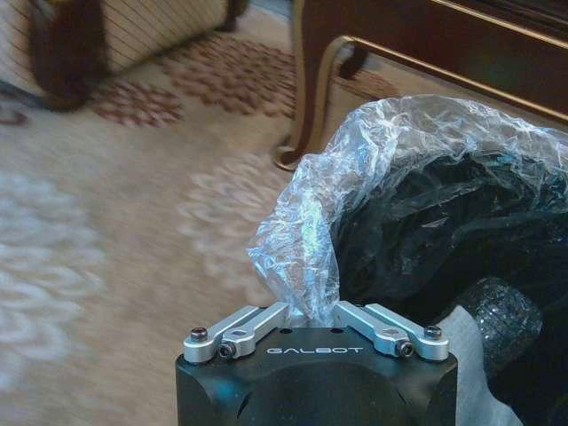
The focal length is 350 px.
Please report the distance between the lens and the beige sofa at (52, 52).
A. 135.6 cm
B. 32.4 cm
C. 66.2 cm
C. 66.2 cm
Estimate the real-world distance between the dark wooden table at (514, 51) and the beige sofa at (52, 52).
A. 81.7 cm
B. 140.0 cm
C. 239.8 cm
A. 81.7 cm
